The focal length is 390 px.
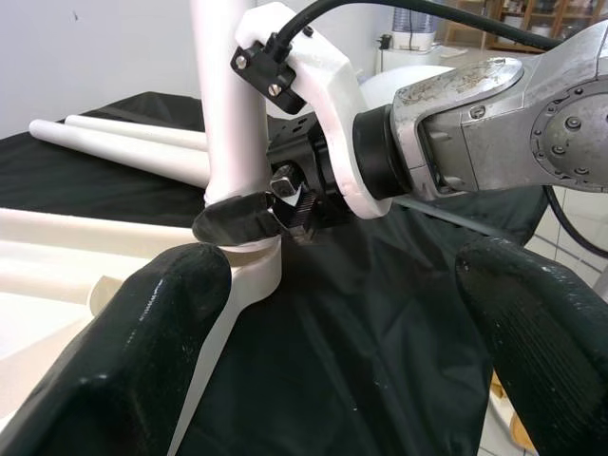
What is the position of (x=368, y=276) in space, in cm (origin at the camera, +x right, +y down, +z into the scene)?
(4.2, 3.3, 26.4)

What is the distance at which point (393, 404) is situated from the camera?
0.621 ft

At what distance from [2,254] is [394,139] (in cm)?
25.3

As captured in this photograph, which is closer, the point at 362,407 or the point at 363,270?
the point at 362,407

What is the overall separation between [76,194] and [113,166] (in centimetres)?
5.3

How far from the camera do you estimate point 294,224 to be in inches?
7.60

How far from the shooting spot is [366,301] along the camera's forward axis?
0.806 ft

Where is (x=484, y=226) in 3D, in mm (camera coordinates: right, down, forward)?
(144, -1, 313)

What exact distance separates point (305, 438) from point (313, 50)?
176mm

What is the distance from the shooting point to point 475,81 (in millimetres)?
162

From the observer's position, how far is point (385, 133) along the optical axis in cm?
17.1

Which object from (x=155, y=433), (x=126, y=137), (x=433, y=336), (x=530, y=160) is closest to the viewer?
(x=155, y=433)

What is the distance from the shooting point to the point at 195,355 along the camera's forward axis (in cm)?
8.2

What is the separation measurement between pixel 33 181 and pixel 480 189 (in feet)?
1.31

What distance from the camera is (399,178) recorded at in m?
0.18

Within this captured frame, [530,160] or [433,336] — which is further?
[433,336]

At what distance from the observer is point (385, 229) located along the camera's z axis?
30.8 cm

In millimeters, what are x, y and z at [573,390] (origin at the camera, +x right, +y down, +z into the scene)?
(42, 26, 60)

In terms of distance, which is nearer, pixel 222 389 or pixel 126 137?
pixel 222 389

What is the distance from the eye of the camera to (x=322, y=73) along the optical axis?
0.17 meters

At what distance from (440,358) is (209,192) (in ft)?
0.53

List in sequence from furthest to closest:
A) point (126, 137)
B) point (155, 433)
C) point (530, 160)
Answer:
1. point (126, 137)
2. point (530, 160)
3. point (155, 433)

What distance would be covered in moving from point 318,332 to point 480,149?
133mm
